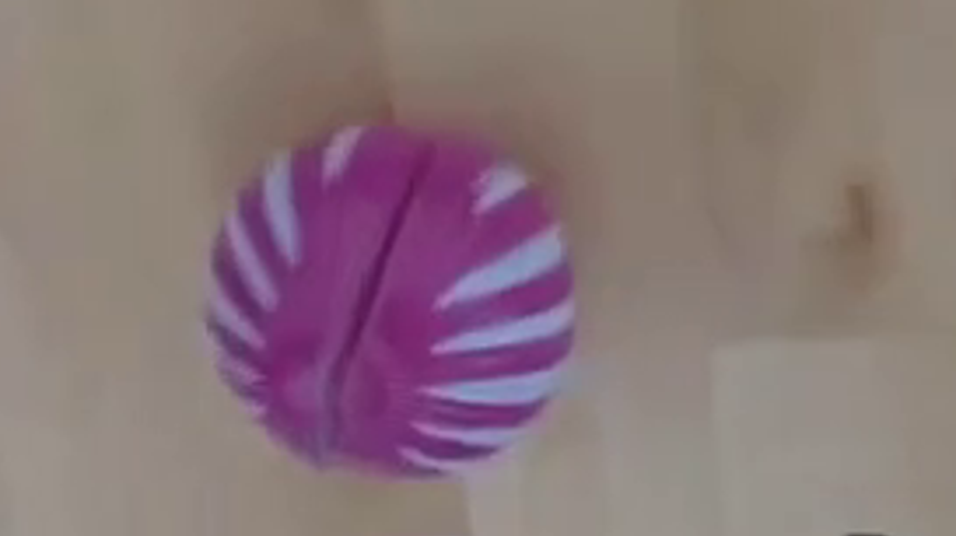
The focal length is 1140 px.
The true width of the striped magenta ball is five centimetres.
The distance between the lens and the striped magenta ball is fifteen centimetres.
